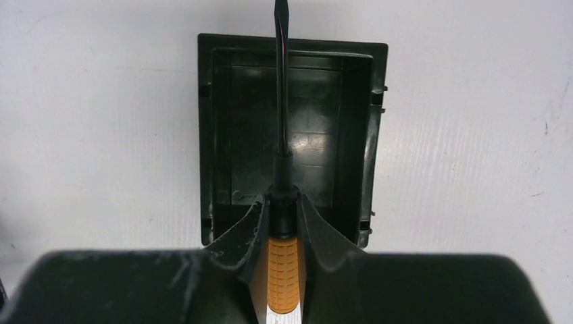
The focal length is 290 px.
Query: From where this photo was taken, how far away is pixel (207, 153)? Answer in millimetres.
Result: 198 millimeters
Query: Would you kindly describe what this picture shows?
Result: A gripper is holding a screwdriver above an empty rectangular bin that sits on a flat surface.
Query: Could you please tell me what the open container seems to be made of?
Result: Plastic, it seems
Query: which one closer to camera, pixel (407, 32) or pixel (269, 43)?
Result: pixel (269, 43)
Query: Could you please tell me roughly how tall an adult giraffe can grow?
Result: An adult giraffe can grow to about five and a half metres tall.
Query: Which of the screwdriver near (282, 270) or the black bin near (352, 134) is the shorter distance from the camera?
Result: the screwdriver
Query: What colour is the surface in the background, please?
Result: White or pale grey
